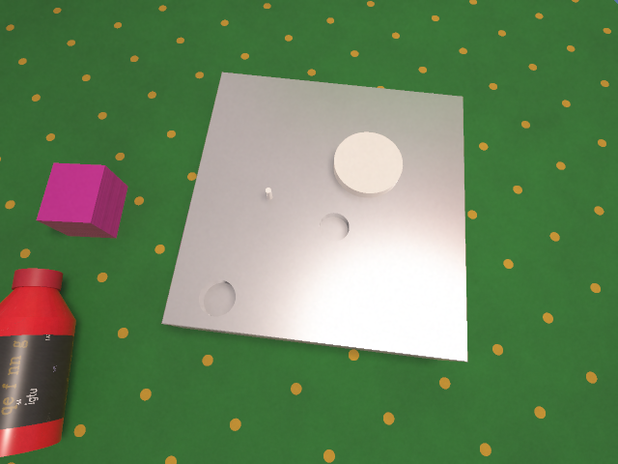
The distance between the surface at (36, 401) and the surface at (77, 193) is 149 millimetres.
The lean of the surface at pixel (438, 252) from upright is 90°.
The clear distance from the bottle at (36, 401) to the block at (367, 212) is 75 millimetres.
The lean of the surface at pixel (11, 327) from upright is 76°.
